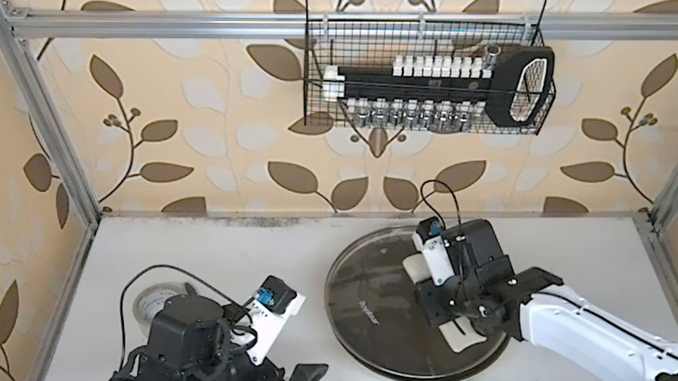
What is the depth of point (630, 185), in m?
1.209
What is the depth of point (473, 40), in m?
0.937
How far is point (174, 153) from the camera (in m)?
1.137
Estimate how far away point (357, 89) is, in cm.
85.8
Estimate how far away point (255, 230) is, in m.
1.212
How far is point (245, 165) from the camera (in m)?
1.168
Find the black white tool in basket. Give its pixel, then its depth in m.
(418, 88), 0.847 m
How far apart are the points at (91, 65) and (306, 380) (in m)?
0.708
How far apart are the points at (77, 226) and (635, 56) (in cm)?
110.0
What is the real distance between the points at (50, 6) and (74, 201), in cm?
39.6
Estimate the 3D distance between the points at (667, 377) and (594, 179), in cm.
78.0
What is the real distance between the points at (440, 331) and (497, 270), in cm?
18.3
